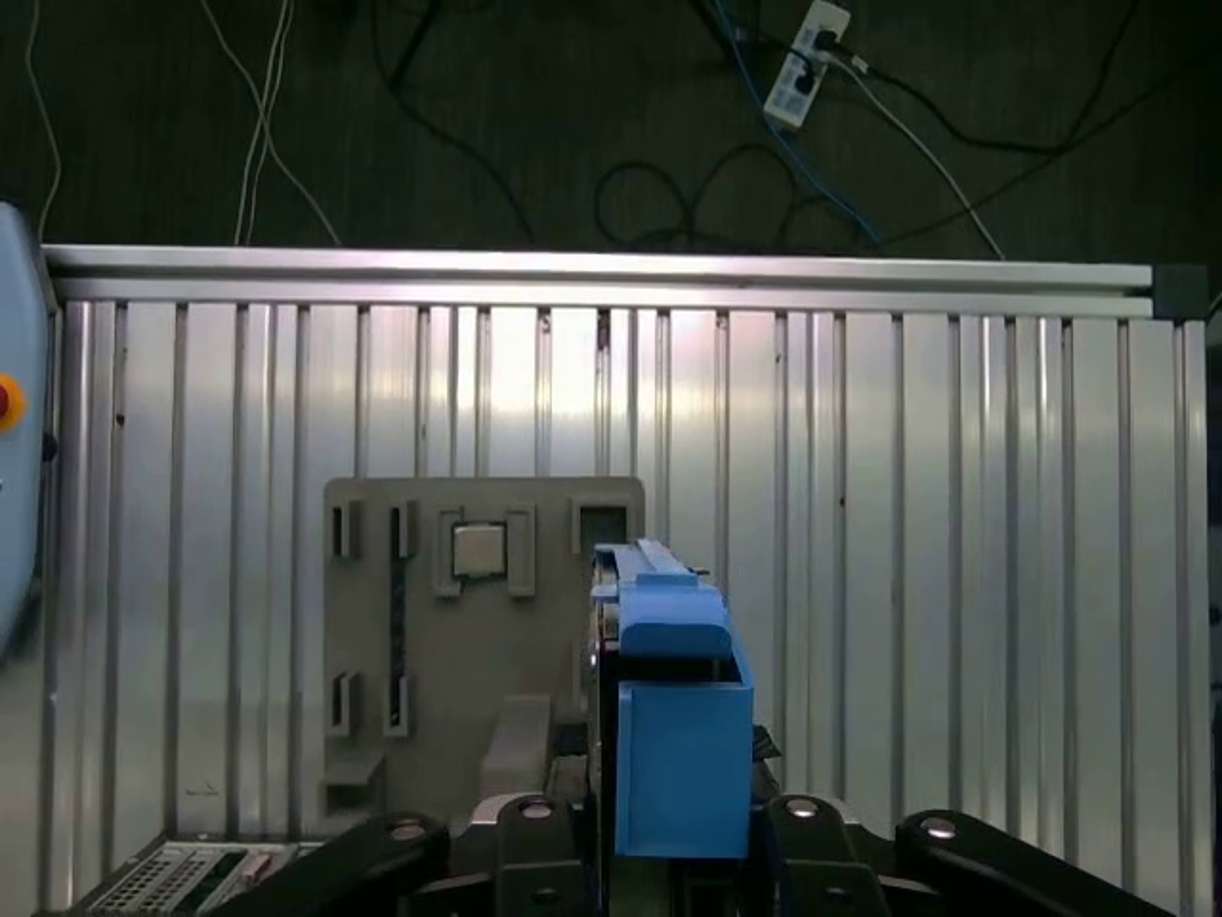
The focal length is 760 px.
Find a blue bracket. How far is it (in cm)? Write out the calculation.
Pixel: (684, 730)
Opposite edges: (618, 705), (753, 693)
Apparent size = sqrt((753 - 618)**2 + (705 - 693)**2) = 136 px
Real size ~ 2.1 cm
Distance from the camera = focal length * real size / apparent size = 760 * 2.1 / 136 = 11.7 cm
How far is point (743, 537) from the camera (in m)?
0.509
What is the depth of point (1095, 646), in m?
0.516
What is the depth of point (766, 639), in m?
0.508
